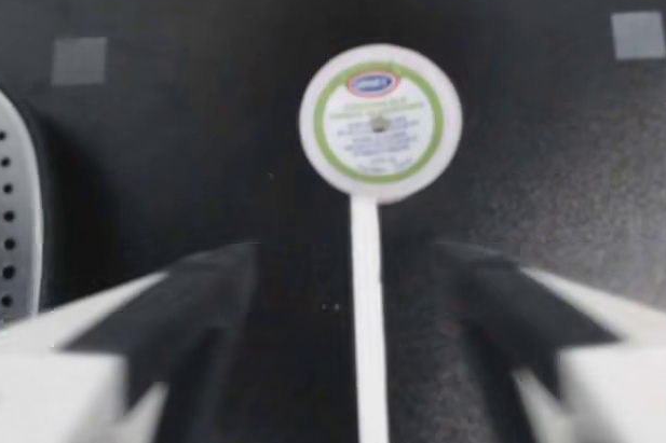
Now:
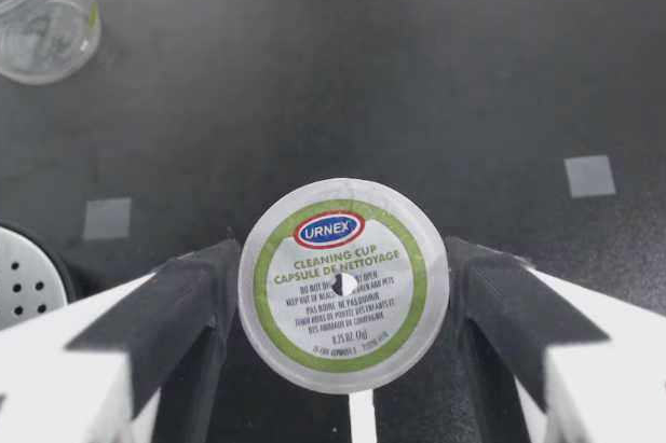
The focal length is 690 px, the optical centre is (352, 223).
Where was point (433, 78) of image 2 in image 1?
out of view
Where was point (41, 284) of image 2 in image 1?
[3, 134]
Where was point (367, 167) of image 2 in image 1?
[383, 13]
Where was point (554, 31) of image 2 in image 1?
out of view
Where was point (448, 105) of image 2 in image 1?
out of view
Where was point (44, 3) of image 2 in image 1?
out of view
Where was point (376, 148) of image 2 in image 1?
out of view
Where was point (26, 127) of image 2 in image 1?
out of view
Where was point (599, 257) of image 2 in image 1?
[642, 128]
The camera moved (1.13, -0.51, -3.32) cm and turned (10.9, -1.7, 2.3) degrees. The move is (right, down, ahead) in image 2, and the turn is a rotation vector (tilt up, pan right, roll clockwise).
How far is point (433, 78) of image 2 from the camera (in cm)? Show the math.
Match in image 1: out of view, so can't triangulate
Estimated depth ~ 31.8 cm
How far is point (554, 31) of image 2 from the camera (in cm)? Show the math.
Match in image 1: out of view, so can't triangulate
Estimated depth ~ 32.2 cm
